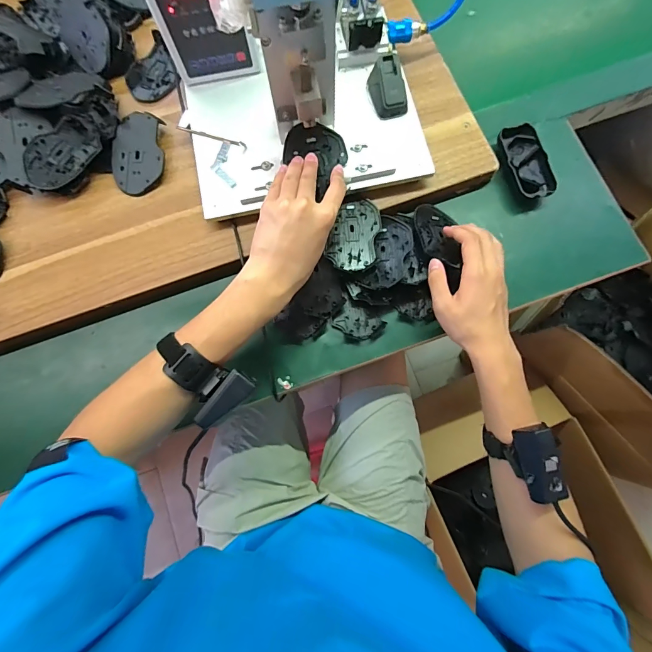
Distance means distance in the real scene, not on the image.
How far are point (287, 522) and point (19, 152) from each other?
62.6cm

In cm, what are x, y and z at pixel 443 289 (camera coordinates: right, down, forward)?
(13.5, -4.1, 41.2)

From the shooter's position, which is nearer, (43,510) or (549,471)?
(43,510)

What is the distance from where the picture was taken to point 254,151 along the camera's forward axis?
473 millimetres

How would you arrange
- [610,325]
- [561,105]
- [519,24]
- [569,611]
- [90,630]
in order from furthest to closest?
[610,325], [519,24], [561,105], [569,611], [90,630]

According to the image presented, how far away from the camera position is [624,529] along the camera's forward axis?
0.793m

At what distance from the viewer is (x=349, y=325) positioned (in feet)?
1.561

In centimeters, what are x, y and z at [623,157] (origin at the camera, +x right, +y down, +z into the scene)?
(86.3, -48.7, 104.3)

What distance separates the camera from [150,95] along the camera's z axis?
1.728ft

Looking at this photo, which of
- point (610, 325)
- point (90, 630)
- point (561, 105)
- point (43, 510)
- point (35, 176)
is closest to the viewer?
point (90, 630)

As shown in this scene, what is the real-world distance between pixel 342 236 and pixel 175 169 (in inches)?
10.11

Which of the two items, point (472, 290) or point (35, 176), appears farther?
point (35, 176)

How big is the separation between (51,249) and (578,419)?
105.5 centimetres

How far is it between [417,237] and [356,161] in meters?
0.124

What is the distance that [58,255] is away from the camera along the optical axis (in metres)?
0.475

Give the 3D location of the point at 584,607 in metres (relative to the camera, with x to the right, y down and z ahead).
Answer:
(0.235, 0.255, 0.327)

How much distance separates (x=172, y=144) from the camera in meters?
0.515

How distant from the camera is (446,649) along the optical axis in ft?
0.935

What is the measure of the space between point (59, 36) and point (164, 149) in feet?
0.813

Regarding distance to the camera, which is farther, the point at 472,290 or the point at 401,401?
the point at 401,401

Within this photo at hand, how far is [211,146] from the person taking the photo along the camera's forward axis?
47.6cm

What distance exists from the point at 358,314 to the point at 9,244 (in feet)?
1.556

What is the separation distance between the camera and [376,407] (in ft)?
1.896
